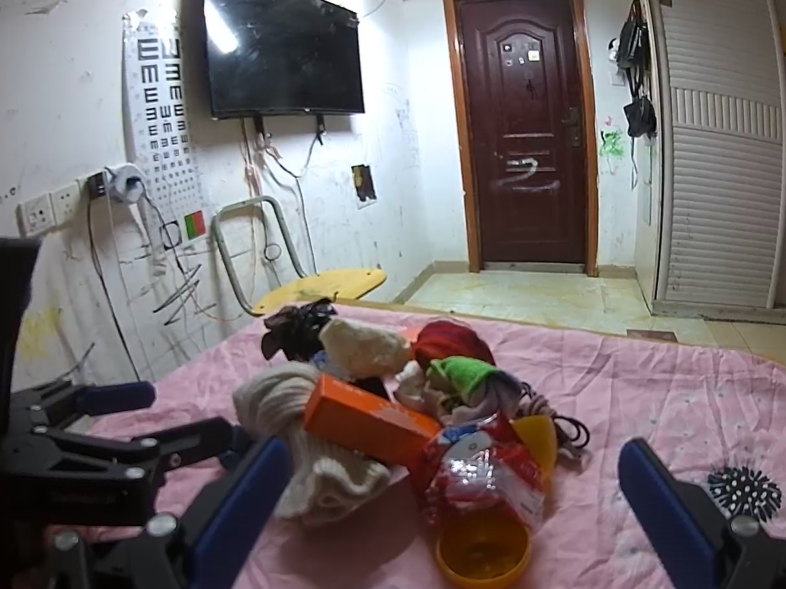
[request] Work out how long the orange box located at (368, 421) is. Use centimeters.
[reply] 6.4 cm.
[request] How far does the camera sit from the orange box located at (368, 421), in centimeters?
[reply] 18.9 cm.
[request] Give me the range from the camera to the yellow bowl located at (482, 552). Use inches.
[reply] 6.7 in.
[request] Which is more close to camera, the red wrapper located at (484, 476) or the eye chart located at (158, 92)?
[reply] The red wrapper.
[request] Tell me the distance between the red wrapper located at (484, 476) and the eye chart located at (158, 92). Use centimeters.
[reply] 122.7 cm.
